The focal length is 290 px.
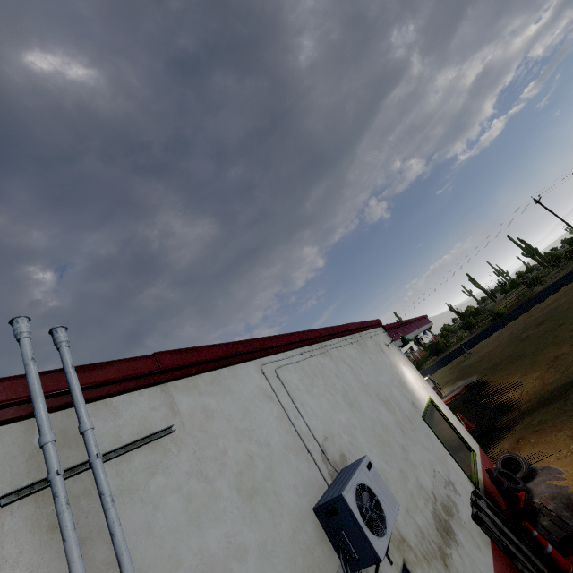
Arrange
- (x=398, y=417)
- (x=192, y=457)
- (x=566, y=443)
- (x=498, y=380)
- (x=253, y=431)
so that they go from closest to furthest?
(x=192, y=457) < (x=253, y=431) < (x=398, y=417) < (x=566, y=443) < (x=498, y=380)

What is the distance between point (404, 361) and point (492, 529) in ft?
13.8

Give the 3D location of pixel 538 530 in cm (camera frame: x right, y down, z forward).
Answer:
(451, 436, 512)

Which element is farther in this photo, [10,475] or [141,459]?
[141,459]

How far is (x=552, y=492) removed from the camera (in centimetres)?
591

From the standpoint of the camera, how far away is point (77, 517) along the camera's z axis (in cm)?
159

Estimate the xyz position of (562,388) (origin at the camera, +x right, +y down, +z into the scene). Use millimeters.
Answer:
(9219, 3392, 9562)

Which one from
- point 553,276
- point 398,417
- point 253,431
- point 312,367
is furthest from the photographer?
point 553,276

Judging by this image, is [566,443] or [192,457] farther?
[566,443]

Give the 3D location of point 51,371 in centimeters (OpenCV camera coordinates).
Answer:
(-157, 56, 191)

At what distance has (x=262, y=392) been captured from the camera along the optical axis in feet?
10.9

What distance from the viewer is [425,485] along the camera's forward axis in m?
4.43

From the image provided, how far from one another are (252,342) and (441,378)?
81.3 ft

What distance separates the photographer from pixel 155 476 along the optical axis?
78.3 inches

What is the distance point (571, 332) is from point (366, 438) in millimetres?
15829

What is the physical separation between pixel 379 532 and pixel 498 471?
6315mm

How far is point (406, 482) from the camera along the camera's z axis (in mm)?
4117

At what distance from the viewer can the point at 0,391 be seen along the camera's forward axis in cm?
166

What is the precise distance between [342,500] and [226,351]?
1786 mm

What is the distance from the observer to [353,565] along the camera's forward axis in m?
2.42

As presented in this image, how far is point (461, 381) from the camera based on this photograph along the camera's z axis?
761 inches

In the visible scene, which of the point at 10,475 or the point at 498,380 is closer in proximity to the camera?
the point at 10,475

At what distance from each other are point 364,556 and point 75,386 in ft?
8.63
